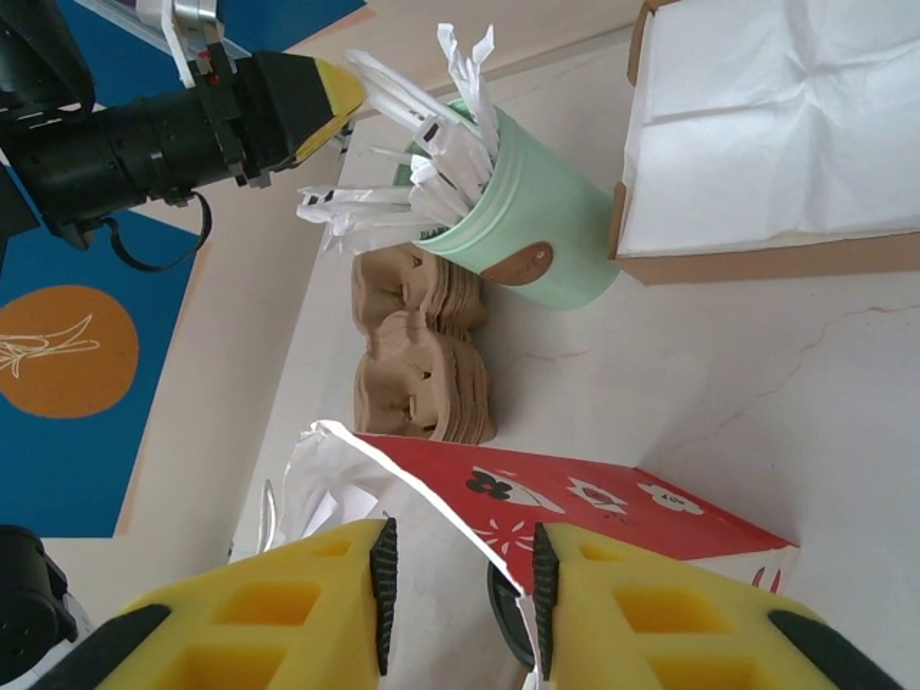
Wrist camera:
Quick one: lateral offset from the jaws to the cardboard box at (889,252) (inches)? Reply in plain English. Close to 9 inches right.
